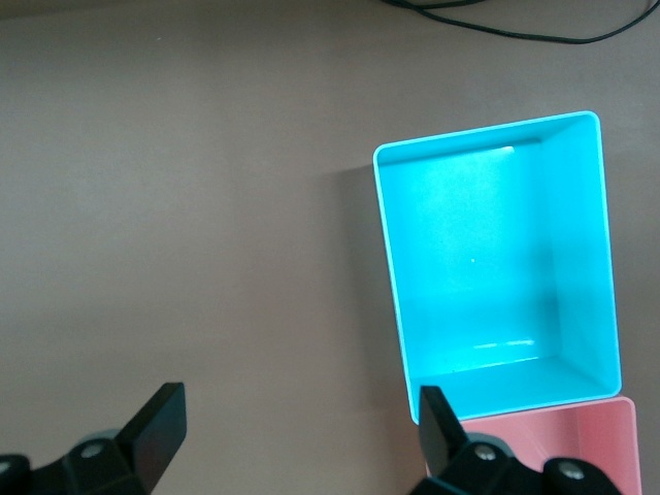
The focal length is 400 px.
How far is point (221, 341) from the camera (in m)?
0.55
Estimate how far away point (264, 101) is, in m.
0.51
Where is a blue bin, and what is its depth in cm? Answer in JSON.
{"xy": [493, 211], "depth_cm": 52.6}
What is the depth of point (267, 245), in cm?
53.1
